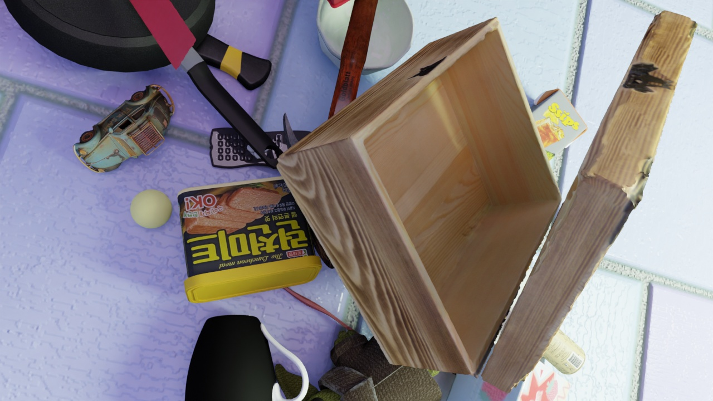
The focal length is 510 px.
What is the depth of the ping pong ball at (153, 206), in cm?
52.3
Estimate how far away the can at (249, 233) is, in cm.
52.2
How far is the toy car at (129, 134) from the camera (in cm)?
52.0
